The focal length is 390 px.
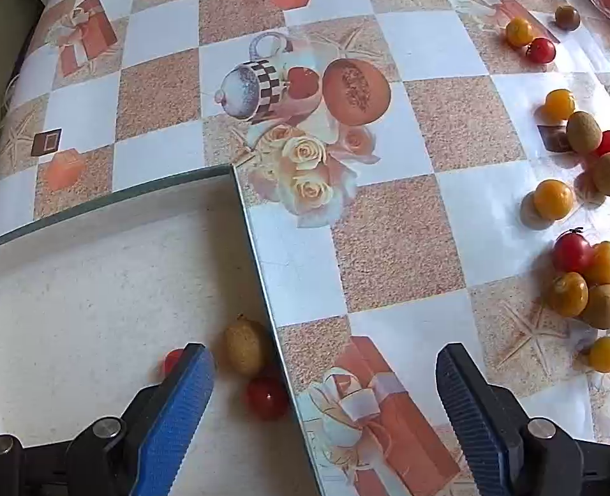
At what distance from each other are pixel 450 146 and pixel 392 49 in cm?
8.1

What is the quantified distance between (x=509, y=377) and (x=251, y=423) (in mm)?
134

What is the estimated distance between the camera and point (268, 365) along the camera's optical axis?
17.1 centimetres

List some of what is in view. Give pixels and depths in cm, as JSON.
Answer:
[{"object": "longan", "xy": [245, 344], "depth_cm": 16.8}, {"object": "white tray", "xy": [79, 296], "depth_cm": 20.0}, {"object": "red tomato", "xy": [267, 398], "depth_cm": 16.4}]

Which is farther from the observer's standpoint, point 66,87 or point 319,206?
point 66,87

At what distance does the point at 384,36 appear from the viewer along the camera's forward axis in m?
0.238

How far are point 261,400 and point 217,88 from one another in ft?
0.620

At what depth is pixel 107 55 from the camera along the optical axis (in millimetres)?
255

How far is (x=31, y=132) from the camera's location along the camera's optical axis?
0.774 feet

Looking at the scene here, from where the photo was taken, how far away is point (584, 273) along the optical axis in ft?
0.578

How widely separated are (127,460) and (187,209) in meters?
0.157

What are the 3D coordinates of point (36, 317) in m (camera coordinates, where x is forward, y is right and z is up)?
(0.198, -0.165, -0.042)

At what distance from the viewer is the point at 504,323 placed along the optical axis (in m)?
0.186

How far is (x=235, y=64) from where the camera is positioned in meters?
0.241

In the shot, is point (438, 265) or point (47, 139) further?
point (47, 139)

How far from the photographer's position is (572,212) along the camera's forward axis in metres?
0.198

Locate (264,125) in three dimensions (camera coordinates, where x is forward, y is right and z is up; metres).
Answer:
(0.226, -0.024, 0.073)

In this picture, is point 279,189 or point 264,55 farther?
point 264,55
